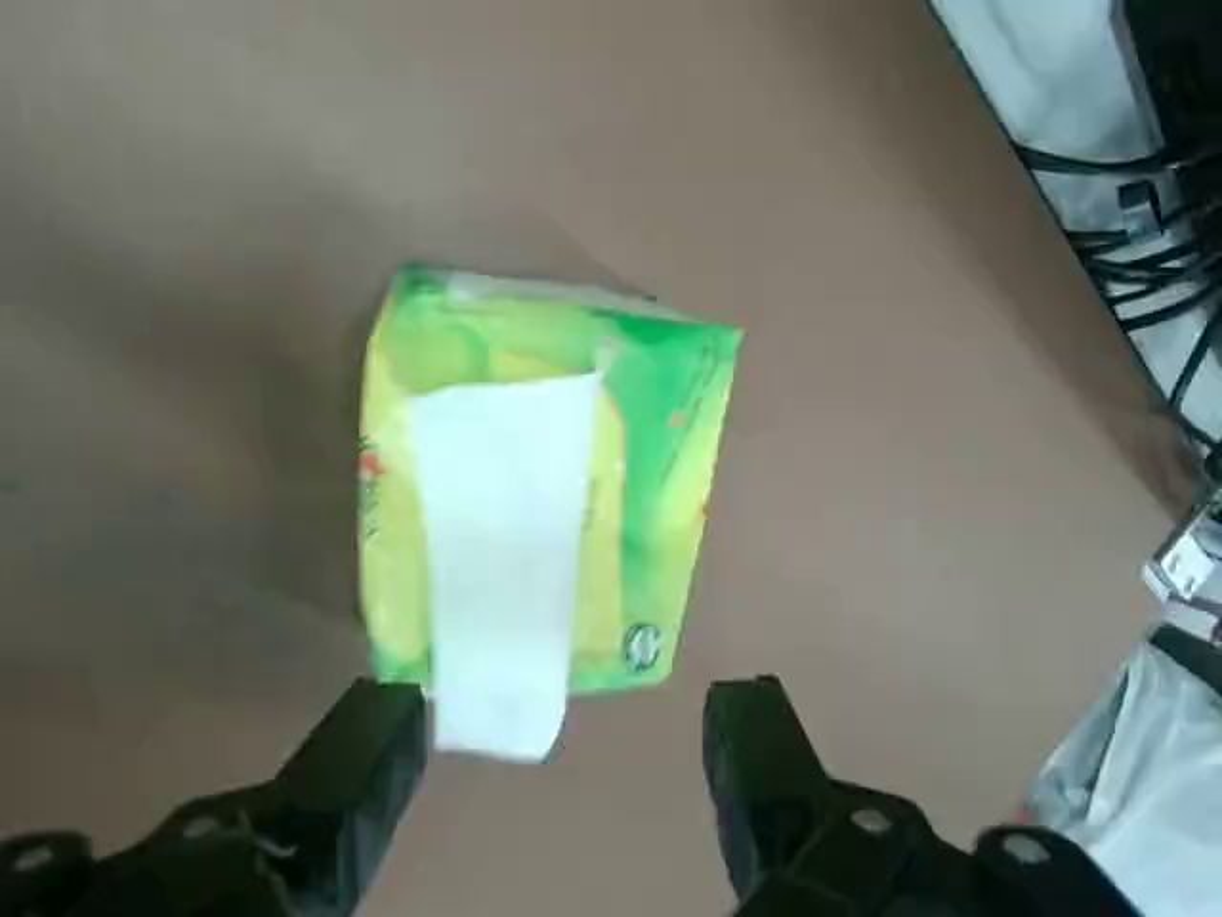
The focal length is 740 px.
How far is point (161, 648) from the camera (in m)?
0.243
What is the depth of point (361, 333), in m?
0.238
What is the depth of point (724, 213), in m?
0.274
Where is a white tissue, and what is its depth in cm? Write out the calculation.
Location: (503, 453)
Endpoints: (466, 749), (505, 384)
Size in the image = √((505 - 466)² + (749 - 384)²) = 367 px
Actual size ≈ 11.1 cm
Depth = focal length · actual size / size in the image = 740 · 11.1 / 367 = 22.4 cm
